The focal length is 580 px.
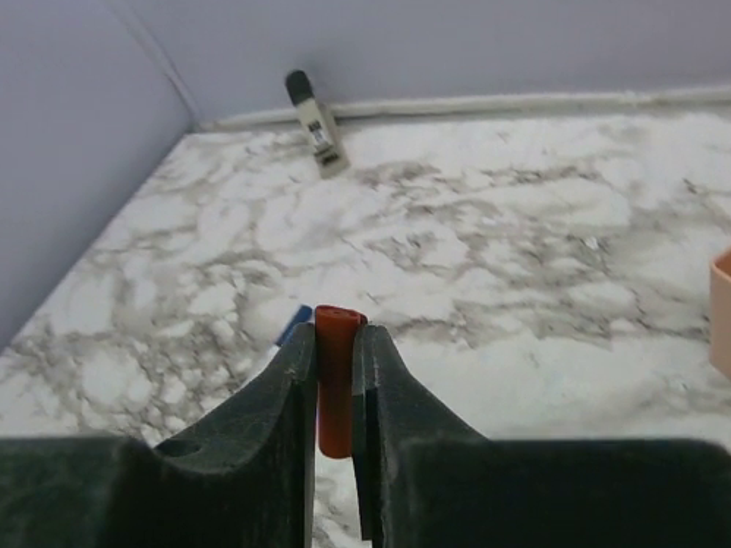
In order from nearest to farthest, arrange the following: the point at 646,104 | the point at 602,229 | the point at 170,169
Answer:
the point at 602,229, the point at 646,104, the point at 170,169

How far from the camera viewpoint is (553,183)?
468mm

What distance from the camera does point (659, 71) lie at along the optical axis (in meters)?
0.489

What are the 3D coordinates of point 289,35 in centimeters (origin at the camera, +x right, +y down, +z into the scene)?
(-8.6, -26.9, 64.5)

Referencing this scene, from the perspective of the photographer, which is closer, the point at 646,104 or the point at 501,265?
the point at 501,265

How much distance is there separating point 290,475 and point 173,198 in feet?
2.223

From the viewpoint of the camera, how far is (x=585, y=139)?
1.592ft

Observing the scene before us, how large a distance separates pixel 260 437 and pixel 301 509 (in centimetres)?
2.9

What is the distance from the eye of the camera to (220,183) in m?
0.687

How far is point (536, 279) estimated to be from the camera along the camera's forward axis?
0.415 meters

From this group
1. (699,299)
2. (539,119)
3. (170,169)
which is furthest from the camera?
(170,169)

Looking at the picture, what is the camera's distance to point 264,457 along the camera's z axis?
0.226 ft

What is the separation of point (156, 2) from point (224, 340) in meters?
0.456

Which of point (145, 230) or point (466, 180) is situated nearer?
point (466, 180)

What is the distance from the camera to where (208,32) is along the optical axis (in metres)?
0.700

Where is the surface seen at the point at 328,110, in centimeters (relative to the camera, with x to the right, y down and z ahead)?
(-4.4, -19.6, 68.8)

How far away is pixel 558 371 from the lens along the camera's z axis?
14.33 inches

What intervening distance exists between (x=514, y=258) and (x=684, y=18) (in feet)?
0.769

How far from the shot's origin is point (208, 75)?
2.513 feet

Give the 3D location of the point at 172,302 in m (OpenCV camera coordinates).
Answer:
(-0.193, 0.028, 0.575)

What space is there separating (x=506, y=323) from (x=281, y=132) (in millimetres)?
420

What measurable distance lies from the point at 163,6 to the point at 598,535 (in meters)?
0.794

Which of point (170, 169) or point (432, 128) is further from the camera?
point (170, 169)
